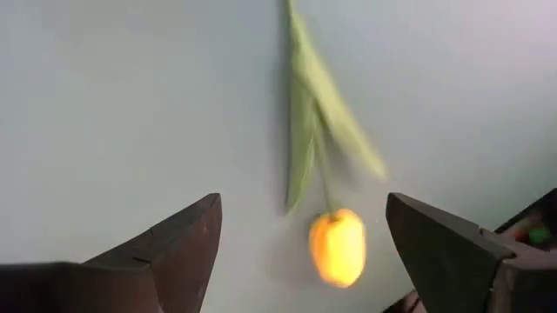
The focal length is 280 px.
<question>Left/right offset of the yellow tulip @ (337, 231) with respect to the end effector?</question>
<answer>right 0.021 metres</answer>
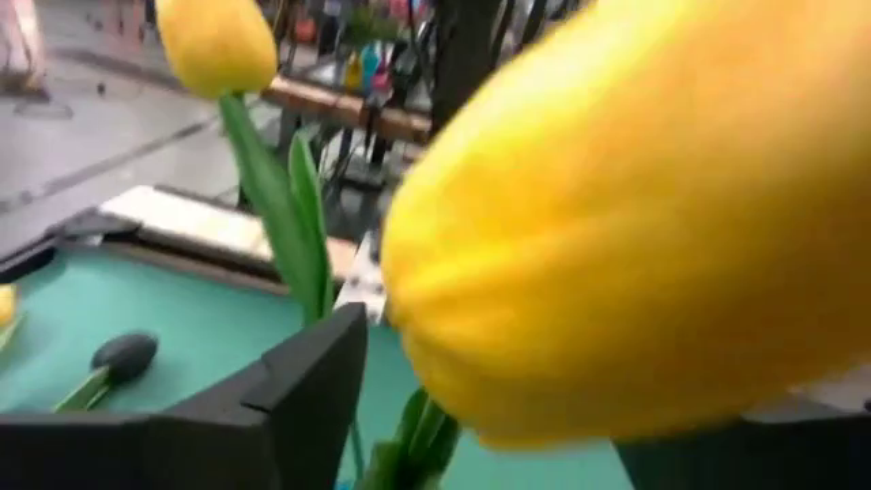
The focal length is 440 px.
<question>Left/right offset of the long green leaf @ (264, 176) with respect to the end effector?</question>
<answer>left 0.070 metres</answer>
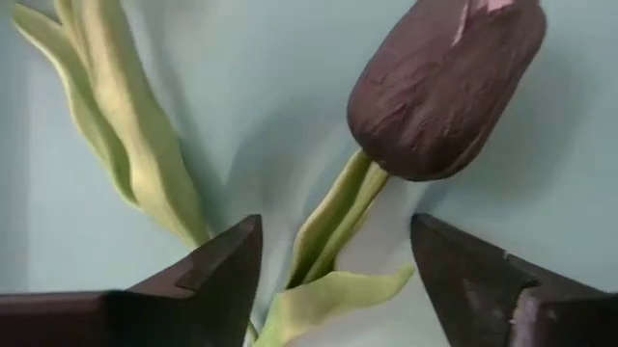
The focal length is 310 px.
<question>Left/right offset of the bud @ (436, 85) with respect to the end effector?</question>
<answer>right 0.015 metres</answer>
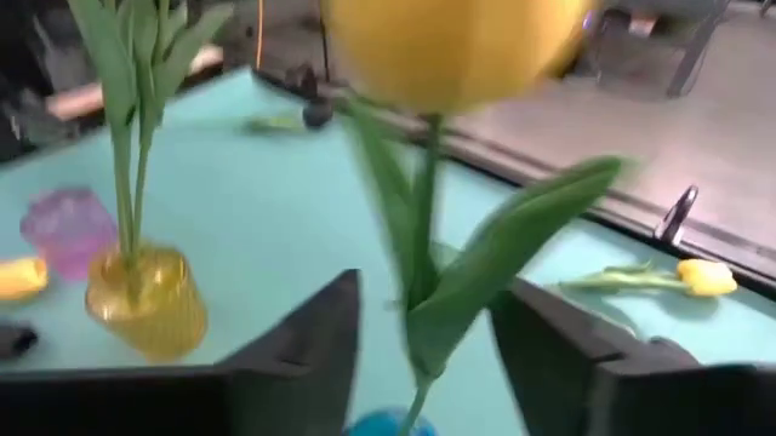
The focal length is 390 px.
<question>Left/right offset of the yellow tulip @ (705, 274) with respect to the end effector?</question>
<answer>right 0.284 metres</answer>
